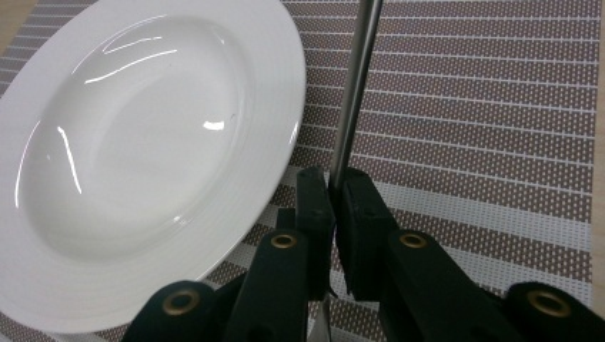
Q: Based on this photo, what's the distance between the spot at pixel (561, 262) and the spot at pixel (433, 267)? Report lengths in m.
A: approx. 0.095 m
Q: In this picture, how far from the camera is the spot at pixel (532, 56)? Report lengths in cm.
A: approx. 15.0 cm
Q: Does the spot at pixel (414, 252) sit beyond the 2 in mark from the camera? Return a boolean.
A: true
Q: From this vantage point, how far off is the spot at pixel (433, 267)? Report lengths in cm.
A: approx. 6.1 cm
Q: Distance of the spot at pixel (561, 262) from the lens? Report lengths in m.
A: approx. 0.119 m
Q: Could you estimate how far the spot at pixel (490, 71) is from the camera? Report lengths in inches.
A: approx. 6.0 in
